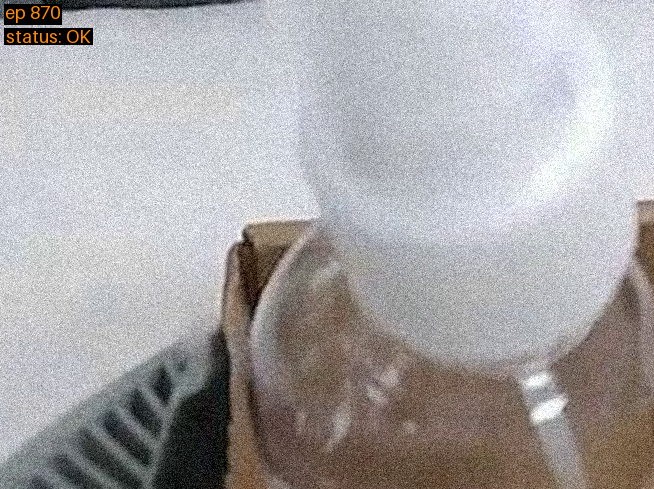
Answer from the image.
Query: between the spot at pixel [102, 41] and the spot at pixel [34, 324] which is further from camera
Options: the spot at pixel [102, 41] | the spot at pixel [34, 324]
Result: the spot at pixel [102, 41]
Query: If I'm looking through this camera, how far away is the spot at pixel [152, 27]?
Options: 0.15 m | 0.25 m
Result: 0.25 m
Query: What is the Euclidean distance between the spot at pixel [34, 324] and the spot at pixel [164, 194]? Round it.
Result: 0.04 m
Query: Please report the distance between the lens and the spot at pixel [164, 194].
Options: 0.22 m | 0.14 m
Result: 0.22 m
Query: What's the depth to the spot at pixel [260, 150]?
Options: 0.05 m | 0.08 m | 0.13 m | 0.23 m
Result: 0.23 m
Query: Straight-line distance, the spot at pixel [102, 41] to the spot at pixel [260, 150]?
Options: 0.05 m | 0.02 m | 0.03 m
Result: 0.05 m
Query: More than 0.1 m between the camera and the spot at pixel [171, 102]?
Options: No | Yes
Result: Yes
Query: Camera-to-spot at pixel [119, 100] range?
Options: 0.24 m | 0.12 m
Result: 0.24 m
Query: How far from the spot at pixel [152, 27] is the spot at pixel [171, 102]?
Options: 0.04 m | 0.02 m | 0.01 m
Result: 0.02 m
